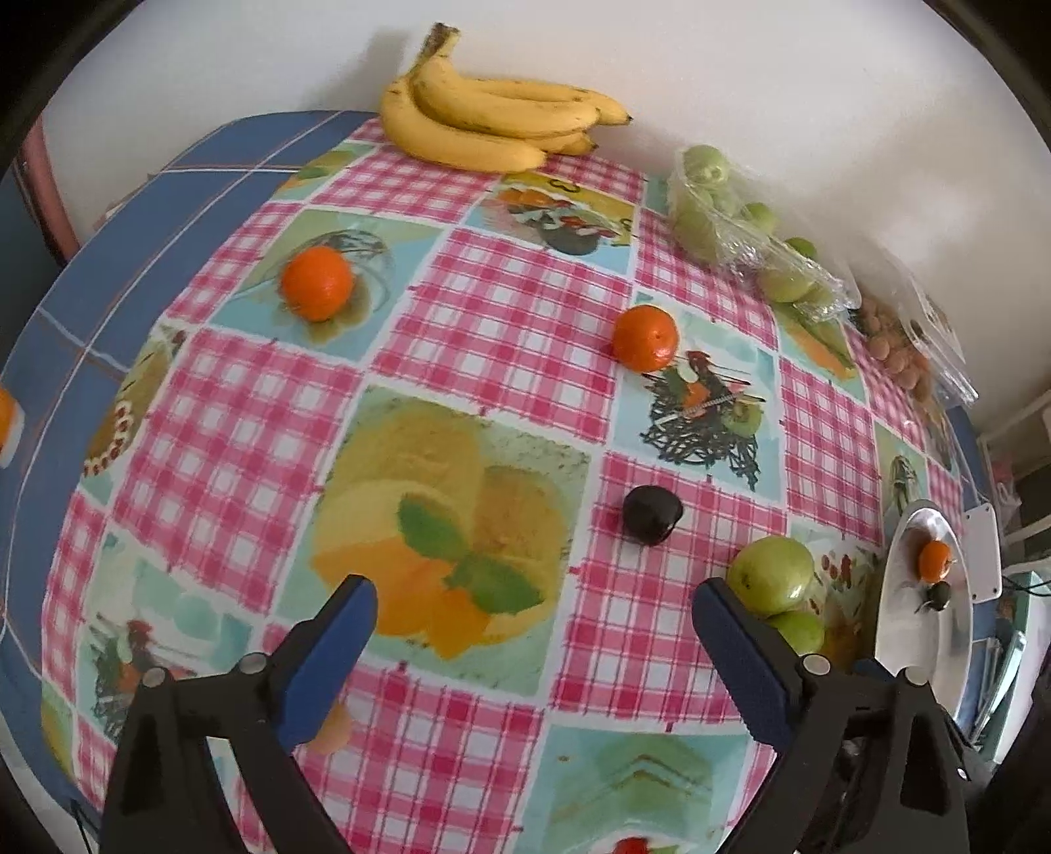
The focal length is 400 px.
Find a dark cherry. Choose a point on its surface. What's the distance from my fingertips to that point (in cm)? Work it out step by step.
Where the fingertips would meet: at (531, 567), depth ≈ 13.1 cm
Dark cherry: at (651, 508), depth ≈ 16.9 cm
Forward = object depth − fingertip depth = 16.9 − 13.1 = 3.8 cm
Right of the fingertips ≈ 5.2 cm
Down from the fingertips ≈ -1.5 cm
Straight-line distance = √(forward² + right² + down²) = √(3.8² + 5.2² + (-1.5)²) = 6.6 cm
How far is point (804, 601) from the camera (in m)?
0.19
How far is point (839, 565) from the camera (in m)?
0.20
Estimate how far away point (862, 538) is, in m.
0.22
